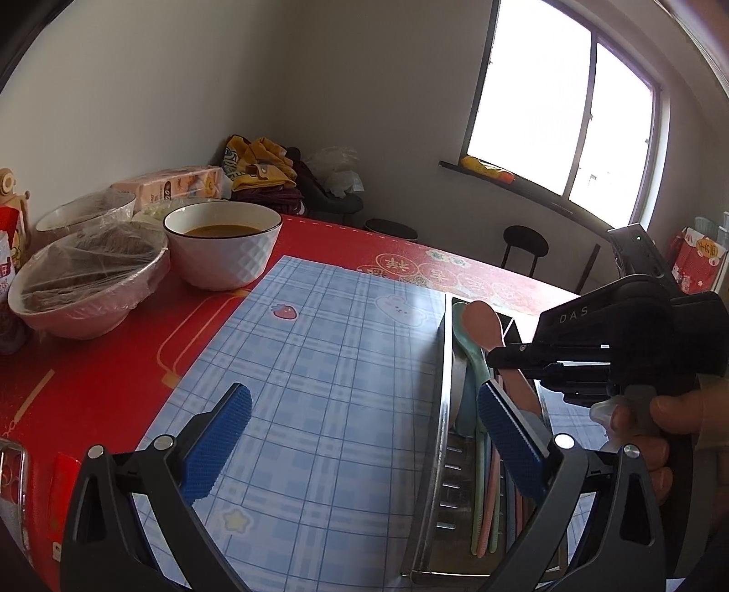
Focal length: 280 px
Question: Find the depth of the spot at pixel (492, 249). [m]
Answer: 1.276 metres

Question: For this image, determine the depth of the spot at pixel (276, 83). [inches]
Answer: 35.4 inches

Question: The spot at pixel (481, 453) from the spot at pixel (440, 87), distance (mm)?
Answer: 1332 millimetres

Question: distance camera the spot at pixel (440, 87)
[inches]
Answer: 37.9 inches

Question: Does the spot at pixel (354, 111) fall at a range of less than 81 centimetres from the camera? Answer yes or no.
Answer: No

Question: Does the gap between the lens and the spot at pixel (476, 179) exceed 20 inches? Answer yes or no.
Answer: Yes

